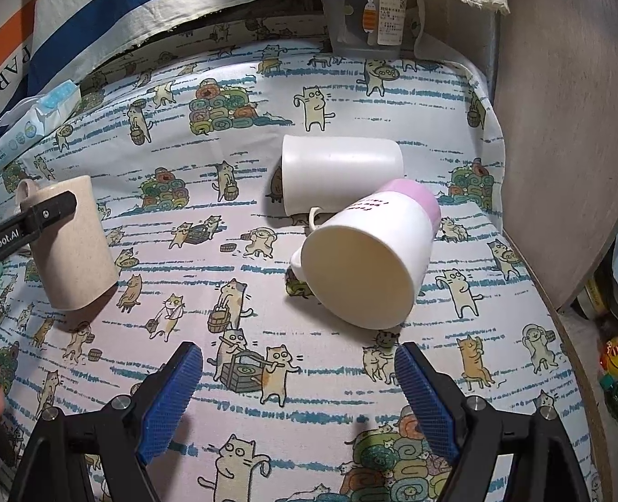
The surface at (x=417, y=219) sits 17 centimetres from the camera.
The surface at (x=169, y=160) sits 29 centimetres from the camera.
The surface at (x=480, y=278) sits 21 centimetres from the camera.
The surface at (x=331, y=61) sits 23 centimetres from the camera.
The surface at (x=456, y=52) sits 23 centimetres from the camera.
The surface at (x=94, y=96) sits 29 centimetres from the camera.
